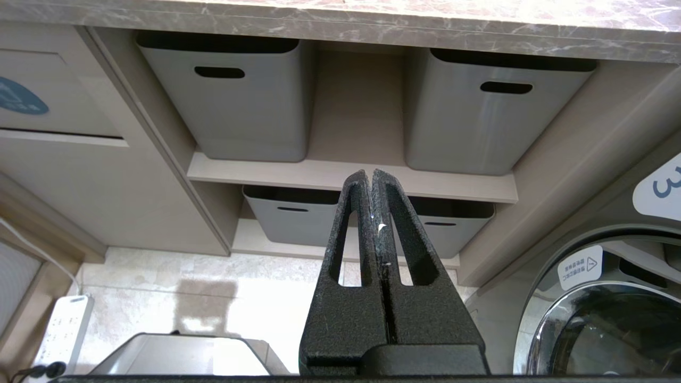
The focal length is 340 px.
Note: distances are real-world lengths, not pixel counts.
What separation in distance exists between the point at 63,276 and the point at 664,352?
4.571ft

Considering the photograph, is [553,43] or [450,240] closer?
[553,43]

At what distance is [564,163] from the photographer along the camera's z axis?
0.585 m

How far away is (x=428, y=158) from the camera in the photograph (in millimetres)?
713

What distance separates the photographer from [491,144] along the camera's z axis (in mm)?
657

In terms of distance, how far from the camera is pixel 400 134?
2.700 ft

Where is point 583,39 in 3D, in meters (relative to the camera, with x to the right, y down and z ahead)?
(0.254, -0.158, 0.357)

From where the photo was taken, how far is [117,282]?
1.071 metres

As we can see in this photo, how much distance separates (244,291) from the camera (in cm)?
106.5

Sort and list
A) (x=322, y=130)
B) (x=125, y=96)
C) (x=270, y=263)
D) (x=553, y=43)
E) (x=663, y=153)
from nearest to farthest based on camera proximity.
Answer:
1. (x=553, y=43)
2. (x=663, y=153)
3. (x=125, y=96)
4. (x=322, y=130)
5. (x=270, y=263)

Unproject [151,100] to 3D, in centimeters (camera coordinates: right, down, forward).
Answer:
(-32.9, -15.6, 59.3)

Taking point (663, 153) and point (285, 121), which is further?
point (285, 121)

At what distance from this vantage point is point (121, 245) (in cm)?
110.8

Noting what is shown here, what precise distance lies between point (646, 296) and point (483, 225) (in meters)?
0.419

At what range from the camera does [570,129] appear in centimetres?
56.5

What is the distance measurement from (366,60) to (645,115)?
68.1cm

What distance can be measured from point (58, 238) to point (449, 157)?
1068mm
